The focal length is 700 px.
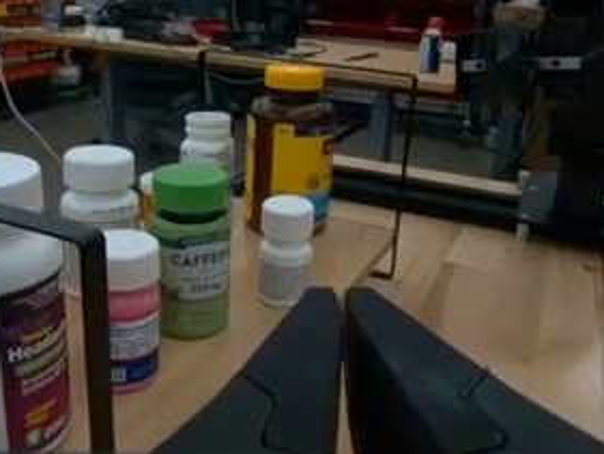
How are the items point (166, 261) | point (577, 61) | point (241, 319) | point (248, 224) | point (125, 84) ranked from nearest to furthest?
point (166, 261) → point (241, 319) → point (577, 61) → point (248, 224) → point (125, 84)

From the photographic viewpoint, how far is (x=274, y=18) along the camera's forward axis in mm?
3552

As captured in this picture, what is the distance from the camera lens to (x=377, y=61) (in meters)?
2.602

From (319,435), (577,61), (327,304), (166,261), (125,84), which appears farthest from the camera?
(125,84)

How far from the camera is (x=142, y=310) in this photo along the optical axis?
35.3 centimetres

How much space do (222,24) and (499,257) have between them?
8.904 ft

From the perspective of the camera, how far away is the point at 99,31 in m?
2.888

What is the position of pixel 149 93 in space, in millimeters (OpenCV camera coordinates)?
(-734, -641, 3306)

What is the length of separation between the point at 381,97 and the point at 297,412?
2780 millimetres

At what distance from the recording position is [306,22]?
377.2 cm

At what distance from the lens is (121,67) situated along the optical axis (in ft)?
10.333

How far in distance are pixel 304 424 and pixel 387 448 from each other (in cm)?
2.1

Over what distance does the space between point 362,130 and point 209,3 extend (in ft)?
3.782

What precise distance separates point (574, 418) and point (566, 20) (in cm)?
31.2

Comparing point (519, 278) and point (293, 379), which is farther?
point (519, 278)

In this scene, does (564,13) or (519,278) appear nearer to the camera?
(564,13)

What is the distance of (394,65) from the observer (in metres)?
2.485

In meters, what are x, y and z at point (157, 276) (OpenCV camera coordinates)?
(-0.075, 0.025, 0.359)

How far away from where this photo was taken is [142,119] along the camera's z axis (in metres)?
3.356

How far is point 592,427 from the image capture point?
17.54 inches

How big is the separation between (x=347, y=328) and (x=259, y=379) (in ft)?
0.080

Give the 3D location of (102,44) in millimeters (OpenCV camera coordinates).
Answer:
(-783, -716, 2678)

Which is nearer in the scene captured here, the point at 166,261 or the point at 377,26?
the point at 166,261
